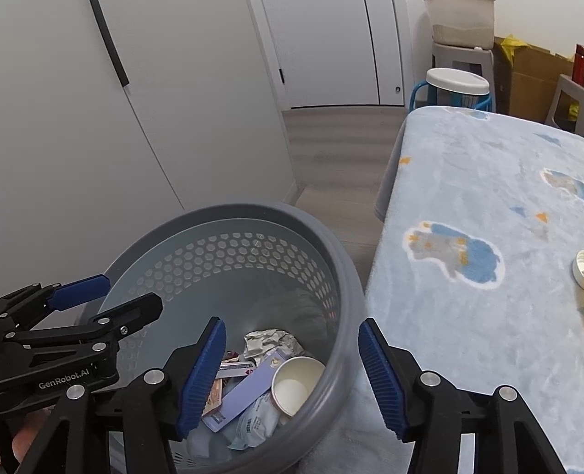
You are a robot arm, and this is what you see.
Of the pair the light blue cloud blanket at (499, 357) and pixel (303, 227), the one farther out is pixel (303, 227).
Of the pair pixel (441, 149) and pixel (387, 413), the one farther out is pixel (441, 149).
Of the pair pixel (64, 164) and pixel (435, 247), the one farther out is pixel (64, 164).
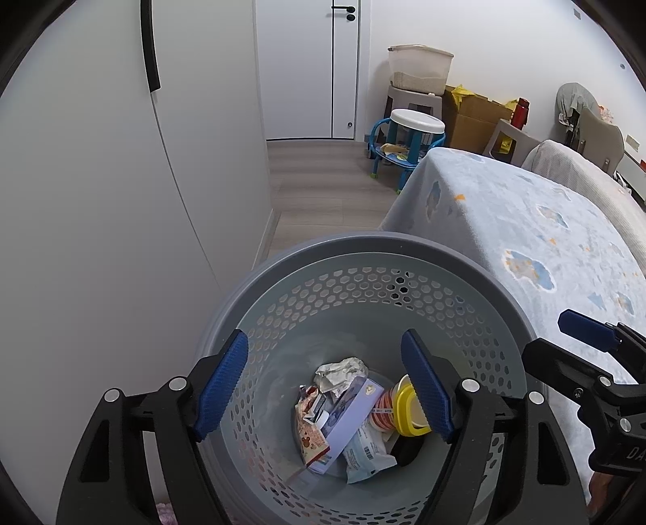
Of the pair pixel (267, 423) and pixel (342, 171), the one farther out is pixel (342, 171).
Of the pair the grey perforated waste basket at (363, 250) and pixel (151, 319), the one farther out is pixel (151, 319).
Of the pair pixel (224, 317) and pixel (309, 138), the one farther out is pixel (309, 138).
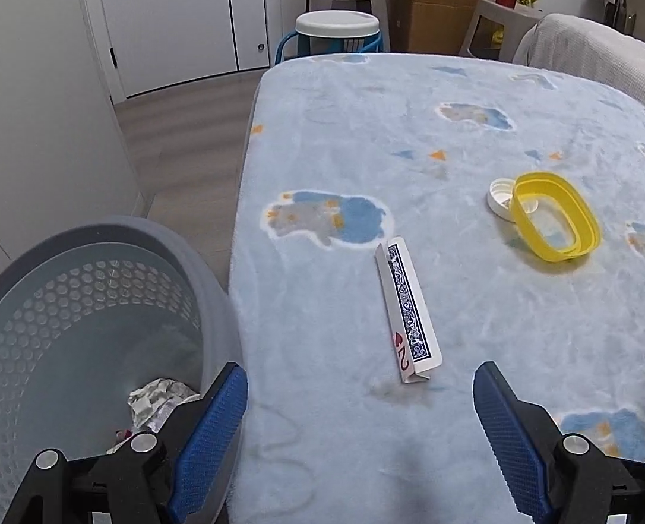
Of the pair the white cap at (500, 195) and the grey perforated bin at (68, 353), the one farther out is the grey perforated bin.
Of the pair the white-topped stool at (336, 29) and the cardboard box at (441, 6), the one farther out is the cardboard box.
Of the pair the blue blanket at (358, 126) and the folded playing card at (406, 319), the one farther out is the blue blanket.
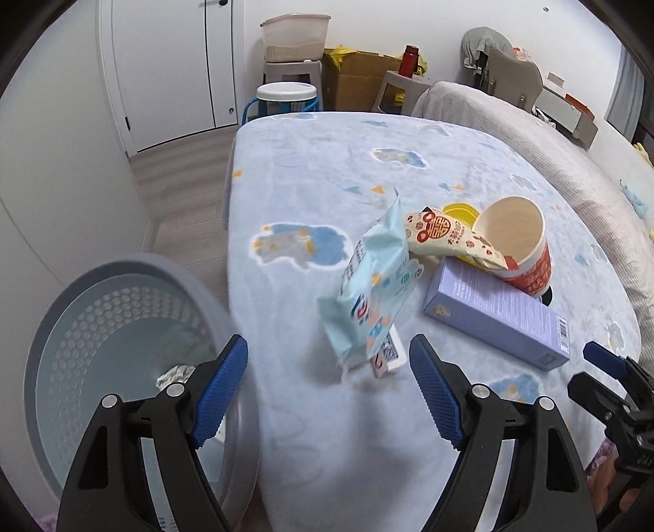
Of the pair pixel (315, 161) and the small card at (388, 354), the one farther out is pixel (315, 161).
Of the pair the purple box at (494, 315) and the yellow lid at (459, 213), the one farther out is the yellow lid.
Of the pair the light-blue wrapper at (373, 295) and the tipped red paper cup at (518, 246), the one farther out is the tipped red paper cup.
